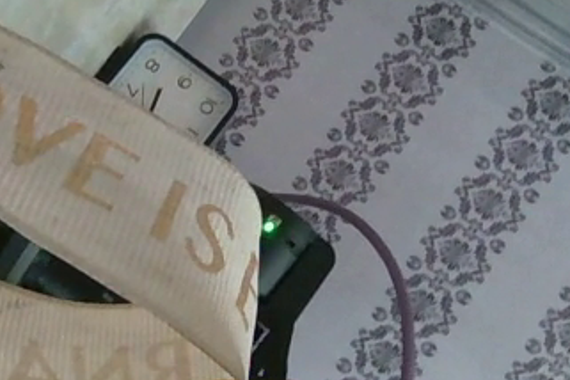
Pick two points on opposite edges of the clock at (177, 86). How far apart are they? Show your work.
True span: about 10.3 cm
Edges: (117, 50), (229, 117)
Apparent span = sqrt((229 - 117)^2 + (117 - 50)^2) = 131 px
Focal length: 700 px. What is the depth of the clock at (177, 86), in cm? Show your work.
Depth = focal length * true span / apparent span = 700 * 10.3 / 131 = 55.0 cm
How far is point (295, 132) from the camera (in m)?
0.696
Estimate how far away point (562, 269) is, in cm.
66.5
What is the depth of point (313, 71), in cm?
70.4
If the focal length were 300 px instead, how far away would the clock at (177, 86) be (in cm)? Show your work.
Depth = focal length * true span / apparent span = 300 * 10.3 / 131 = 23.6 cm
